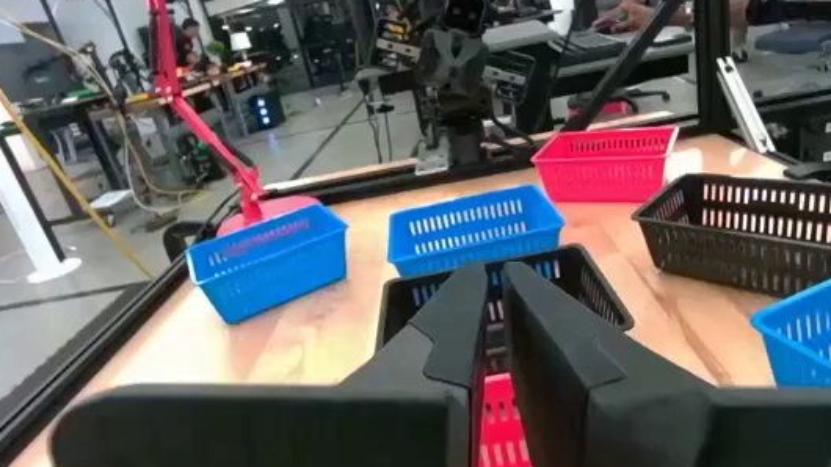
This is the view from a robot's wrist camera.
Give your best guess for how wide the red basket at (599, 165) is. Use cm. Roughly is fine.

14 centimeters

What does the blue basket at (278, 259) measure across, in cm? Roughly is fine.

14 centimeters

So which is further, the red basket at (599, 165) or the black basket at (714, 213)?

the red basket

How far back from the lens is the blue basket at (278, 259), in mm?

488 millimeters

